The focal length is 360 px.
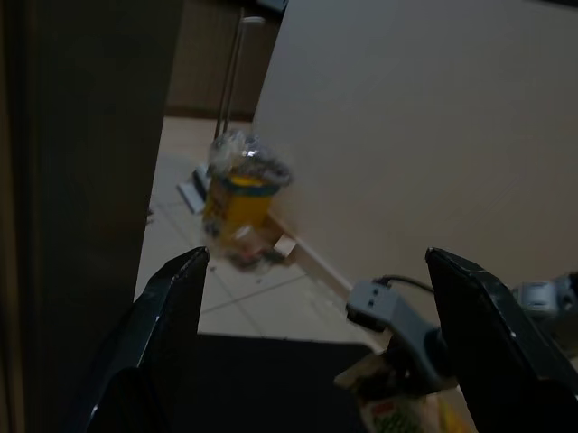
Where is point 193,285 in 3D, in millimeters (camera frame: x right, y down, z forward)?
(-26, 18, 95)

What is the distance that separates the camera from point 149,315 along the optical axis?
7.5 centimetres

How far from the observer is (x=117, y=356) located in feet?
0.22

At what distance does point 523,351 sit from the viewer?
68mm

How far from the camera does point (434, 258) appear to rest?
0.354 feet

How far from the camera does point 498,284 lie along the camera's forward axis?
0.08 meters

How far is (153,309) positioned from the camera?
0.08 m

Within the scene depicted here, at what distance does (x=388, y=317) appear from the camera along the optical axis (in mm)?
337

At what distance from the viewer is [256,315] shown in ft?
3.52

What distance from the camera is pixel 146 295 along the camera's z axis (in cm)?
8.1

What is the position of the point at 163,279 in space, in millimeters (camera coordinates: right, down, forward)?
(-31, 15, 88)

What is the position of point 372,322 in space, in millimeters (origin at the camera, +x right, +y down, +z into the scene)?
(78, 99, 343)
